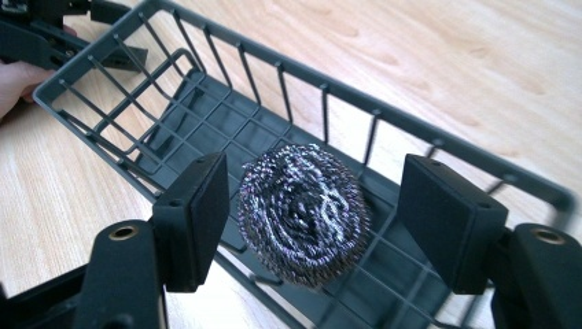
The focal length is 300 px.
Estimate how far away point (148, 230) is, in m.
0.07
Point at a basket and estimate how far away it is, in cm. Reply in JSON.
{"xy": [217, 95], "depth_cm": 22.1}
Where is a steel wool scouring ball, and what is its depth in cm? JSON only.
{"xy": [304, 220], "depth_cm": 12.2}
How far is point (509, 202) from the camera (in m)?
0.20
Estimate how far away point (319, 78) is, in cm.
13.7
